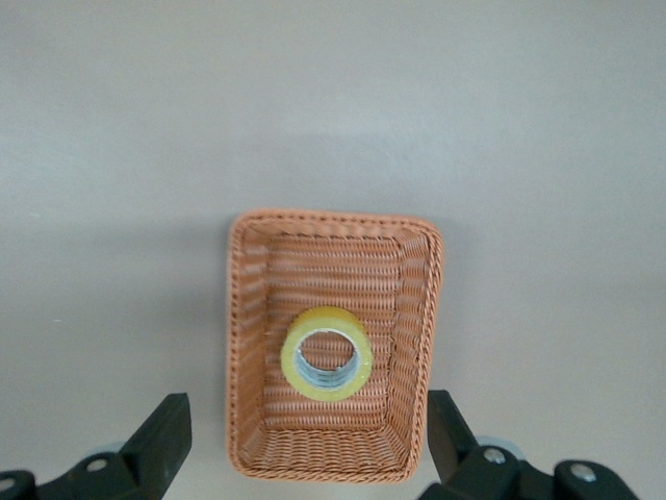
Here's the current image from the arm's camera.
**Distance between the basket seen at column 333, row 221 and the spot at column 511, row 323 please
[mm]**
284 millimeters

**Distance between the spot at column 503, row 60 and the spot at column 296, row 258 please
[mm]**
352 millimeters

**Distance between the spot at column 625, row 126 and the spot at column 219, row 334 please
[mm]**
586 millimeters

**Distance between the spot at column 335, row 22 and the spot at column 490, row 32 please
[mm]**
186 millimeters

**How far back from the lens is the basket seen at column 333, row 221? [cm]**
46.3 centimeters

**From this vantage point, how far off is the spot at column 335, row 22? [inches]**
18.7 inches

